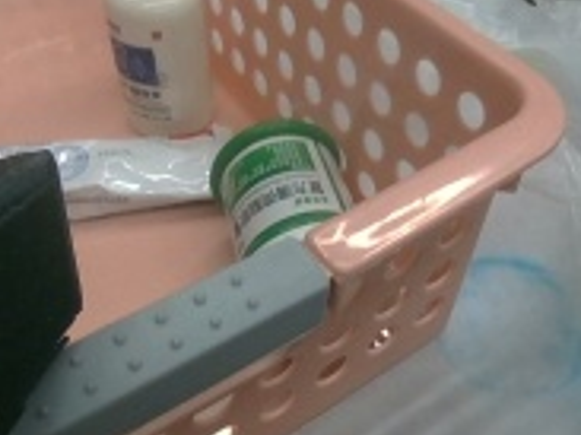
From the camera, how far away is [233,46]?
245 mm

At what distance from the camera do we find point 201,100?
0.240 m

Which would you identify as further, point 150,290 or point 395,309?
point 150,290

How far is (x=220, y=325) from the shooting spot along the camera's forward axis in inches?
3.88

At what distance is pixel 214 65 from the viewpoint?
0.865 ft

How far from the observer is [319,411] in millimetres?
174

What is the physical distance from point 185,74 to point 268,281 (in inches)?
5.58

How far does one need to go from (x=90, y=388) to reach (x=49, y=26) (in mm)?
243

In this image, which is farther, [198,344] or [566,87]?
[566,87]

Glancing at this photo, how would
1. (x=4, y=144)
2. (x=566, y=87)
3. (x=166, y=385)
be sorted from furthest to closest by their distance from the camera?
(x=566, y=87)
(x=4, y=144)
(x=166, y=385)

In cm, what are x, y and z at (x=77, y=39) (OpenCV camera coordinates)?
(-8.6, -7.2, 29.2)

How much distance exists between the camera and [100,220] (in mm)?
224

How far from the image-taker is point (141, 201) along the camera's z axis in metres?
0.222

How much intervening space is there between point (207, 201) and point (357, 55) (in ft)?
0.243

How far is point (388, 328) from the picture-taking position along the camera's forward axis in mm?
165

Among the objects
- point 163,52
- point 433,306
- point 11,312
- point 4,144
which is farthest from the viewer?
point 4,144

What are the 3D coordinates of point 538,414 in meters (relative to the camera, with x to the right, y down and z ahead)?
(0.066, 0.052, 0.176)

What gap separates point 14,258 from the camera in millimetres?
76

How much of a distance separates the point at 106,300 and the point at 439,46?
0.385 feet

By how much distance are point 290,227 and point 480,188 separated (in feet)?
0.198

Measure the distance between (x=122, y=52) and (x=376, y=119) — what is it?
9.0 centimetres

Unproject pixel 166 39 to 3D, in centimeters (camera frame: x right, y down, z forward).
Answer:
(-3.7, -5.5, 21.9)

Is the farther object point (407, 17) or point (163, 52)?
point (163, 52)
